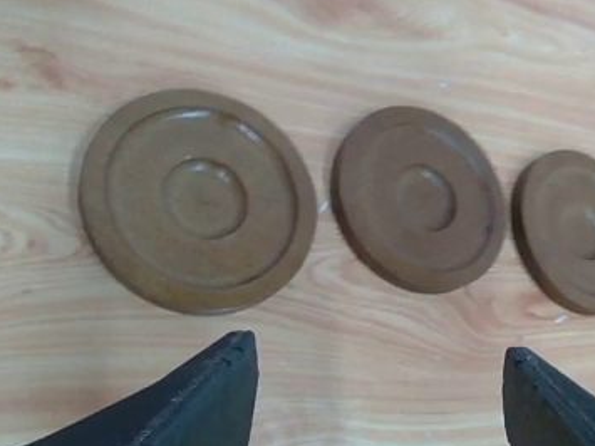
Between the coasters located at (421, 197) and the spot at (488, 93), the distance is 0.11 metres.
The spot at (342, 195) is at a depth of 0.34 metres.
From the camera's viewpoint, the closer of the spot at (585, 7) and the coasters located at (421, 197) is the coasters located at (421, 197).
